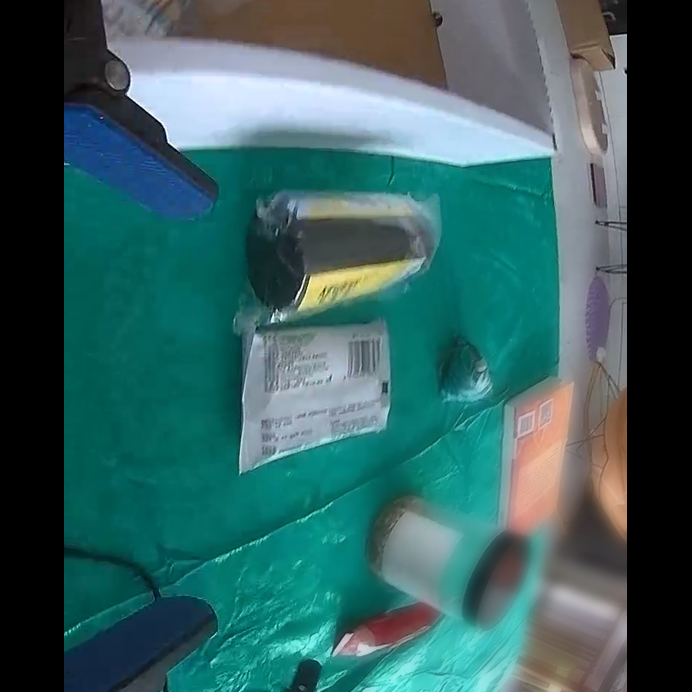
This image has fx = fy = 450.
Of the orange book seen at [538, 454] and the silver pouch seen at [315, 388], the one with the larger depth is the orange book.
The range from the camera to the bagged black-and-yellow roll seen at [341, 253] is 0.234 m.
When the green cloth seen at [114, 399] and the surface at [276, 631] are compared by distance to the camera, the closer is the green cloth seen at [114, 399].
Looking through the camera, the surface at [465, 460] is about 0.441 m away.
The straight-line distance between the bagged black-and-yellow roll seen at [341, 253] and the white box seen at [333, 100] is 0.081 m.
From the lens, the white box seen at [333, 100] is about 0.187 m away.
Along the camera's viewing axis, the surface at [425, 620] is 0.369 m out.
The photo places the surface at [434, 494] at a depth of 0.412 m.
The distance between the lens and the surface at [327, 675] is 0.329 m.
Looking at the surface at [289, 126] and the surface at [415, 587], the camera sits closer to the surface at [289, 126].
